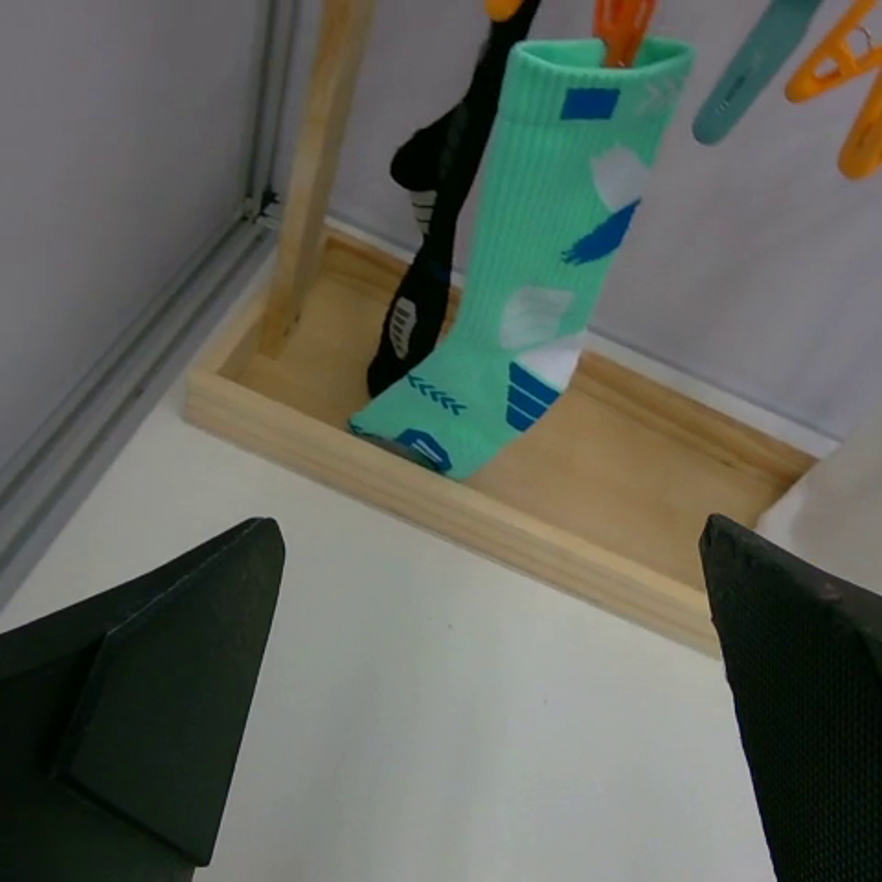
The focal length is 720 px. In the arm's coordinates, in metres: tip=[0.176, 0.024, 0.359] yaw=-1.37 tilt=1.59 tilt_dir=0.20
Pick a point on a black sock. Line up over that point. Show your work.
Black sock: pixel (447, 166)
Spot straight below the gripper: (273, 860)
Gap right in the picture: about 0.009 m
Gap up in the picture: about 0.327 m
Picture right, in the arm's axes = (cos(yaw), sin(yaw)) = (cos(-1.37), sin(-1.37)) = (0.199, -0.980)
Picture up, in the arm's axes = (-sin(yaw), cos(yaw)) = (0.980, 0.199)
Move = gap right * picture right + gap up * picture up = 0.009 * (0.199, -0.980) + 0.327 * (0.980, 0.199) = (0.322, 0.056) m
Goal = tip + move = (0.176, 0.024) + (0.322, 0.056) = (0.498, 0.080) m
Length of the move = sqrt(0.322^2 + 0.056^2) = 0.327 m
Lined up before the move (within 0.02 m)? 0.327 >= 0.02, so no
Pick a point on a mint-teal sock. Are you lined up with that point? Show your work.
Mint-teal sock: pixel (583, 124)
Spot straight below the gripper: (273, 860)
Gap right in the picture: about 0.045 m
Gap up in the picture: about 0.221 m
Picture right, in the arm's axes = (cos(yaw), sin(yaw)) = (cos(-1.37), sin(-1.37)) = (0.199, -0.980)
Picture up, in the arm's axes = (-sin(yaw), cos(yaw)) = (0.980, 0.199)
Move = gap right * picture right + gap up * picture up = 0.045 * (0.199, -0.980) + 0.221 * (0.980, 0.199) = (0.226, 0.000) m
Goal = tip + move = (0.176, 0.024) + (0.226, 0.000) = (0.402, 0.024) m
Length of the move = sqrt(0.226^2 + 0.000^2) = 0.226 m
Lined up (within 0.02 m)? 0.226 >= 0.02, so no
